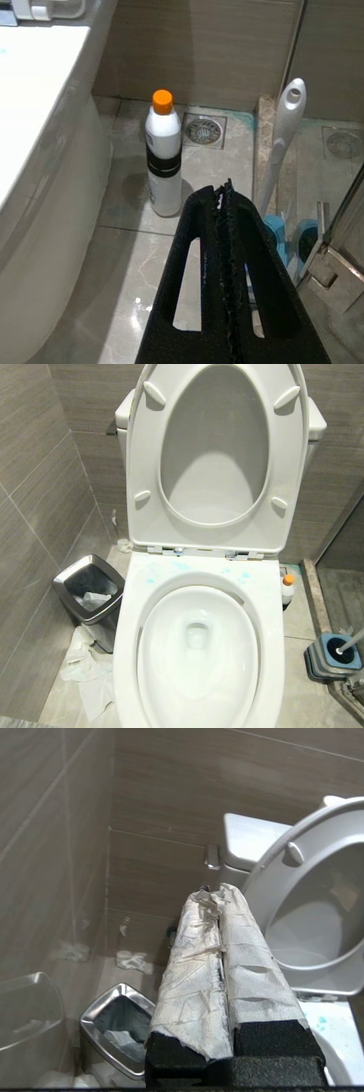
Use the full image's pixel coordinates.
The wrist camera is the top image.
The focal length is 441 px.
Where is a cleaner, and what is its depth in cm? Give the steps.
Pixel: (164, 153)
Endpoints: (146, 153), (180, 152)
Size in pixels = √((180 - 146)² + (153 - 152)²) = 34 px
True size ≈ 5.8 cm
Depth = focal length × true size / size in pixels = 441 × 5.8 / 34 = 75.2 cm
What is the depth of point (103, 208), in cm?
91.1
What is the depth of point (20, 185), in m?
0.443
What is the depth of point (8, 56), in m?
0.532
